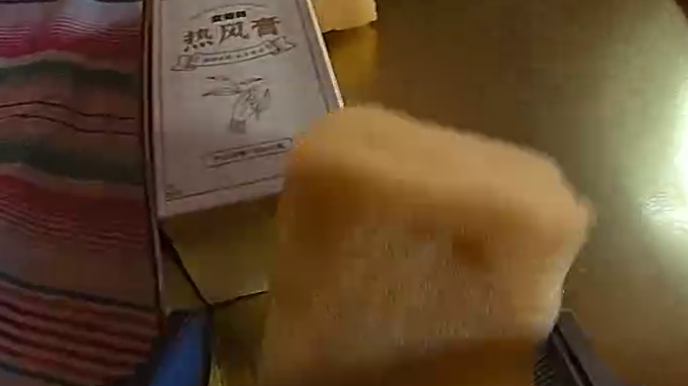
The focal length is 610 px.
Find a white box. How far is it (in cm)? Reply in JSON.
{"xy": [234, 79], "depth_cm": 16.5}
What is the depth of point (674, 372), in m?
0.164
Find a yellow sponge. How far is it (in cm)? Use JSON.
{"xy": [422, 258], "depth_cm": 10.3}
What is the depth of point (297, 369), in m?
0.110
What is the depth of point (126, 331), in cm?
17.5
